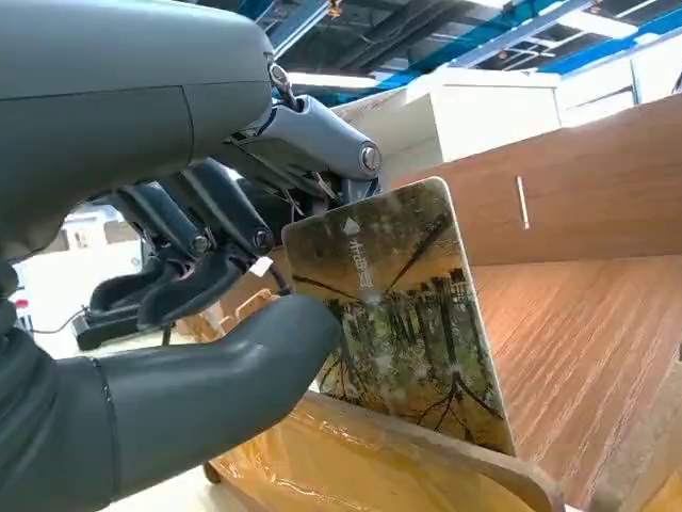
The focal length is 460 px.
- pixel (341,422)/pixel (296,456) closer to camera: Pixel (341,422).
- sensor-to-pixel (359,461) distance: 0.108 metres.
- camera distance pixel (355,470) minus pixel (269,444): -0.041 metres.
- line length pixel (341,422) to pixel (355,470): 0.012 metres.
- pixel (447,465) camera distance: 0.084 metres.
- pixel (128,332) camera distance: 0.819 metres.
